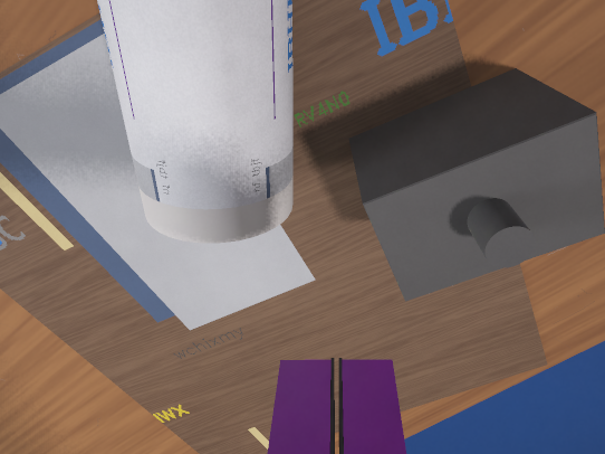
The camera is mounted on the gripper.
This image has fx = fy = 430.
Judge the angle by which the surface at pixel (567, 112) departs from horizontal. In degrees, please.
90 deg
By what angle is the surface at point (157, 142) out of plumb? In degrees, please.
67 deg
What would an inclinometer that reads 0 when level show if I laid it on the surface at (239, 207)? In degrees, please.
25 deg
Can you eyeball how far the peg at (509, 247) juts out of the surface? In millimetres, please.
20 millimetres
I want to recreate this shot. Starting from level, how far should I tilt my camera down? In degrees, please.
58 deg
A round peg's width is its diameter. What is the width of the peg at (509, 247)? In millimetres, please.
17 millimetres
